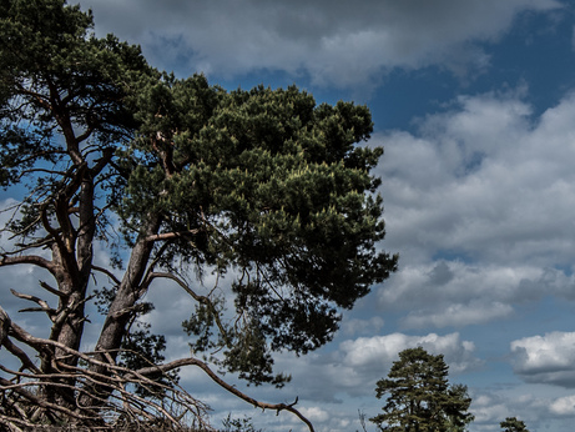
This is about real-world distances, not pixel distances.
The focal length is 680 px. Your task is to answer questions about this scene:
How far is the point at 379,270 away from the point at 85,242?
27.8 feet

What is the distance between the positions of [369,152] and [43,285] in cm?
959

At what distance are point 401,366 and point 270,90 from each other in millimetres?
21626

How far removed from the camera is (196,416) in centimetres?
1575

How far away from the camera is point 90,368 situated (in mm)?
18443

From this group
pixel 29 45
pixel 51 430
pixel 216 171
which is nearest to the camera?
pixel 51 430

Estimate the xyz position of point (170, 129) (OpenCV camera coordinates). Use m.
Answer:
(-2.95, -2.29, 19.32)

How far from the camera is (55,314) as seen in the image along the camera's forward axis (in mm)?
19804

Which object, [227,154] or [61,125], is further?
[61,125]

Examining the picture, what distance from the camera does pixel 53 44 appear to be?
2031cm

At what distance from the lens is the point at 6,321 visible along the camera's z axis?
58.7 ft

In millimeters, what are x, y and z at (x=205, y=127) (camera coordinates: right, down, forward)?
(-1843, -2105, 17330)

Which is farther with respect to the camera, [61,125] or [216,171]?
[61,125]

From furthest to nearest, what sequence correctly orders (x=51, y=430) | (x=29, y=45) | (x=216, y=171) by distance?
1. (x=29, y=45)
2. (x=216, y=171)
3. (x=51, y=430)

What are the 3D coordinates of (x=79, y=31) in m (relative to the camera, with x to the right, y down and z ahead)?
(-5.63, -5.16, 21.06)

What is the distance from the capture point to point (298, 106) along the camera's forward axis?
1954 cm

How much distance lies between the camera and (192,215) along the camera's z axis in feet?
60.2

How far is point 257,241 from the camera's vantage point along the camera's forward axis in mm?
17124

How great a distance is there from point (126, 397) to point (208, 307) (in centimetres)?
360

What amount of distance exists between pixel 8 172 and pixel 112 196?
278 cm

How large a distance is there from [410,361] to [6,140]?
74.6 ft

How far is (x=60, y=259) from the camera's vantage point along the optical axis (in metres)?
20.9

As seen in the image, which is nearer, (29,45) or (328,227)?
(328,227)
